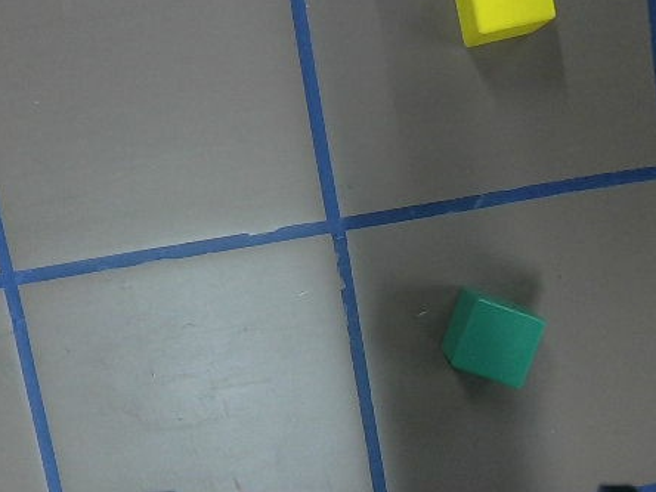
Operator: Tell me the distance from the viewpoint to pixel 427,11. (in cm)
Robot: 47.3 centimetres
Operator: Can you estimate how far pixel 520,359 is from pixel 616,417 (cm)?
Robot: 11.9 centimetres
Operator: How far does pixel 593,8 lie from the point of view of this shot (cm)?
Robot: 47.4 centimetres
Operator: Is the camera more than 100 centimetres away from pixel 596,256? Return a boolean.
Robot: false
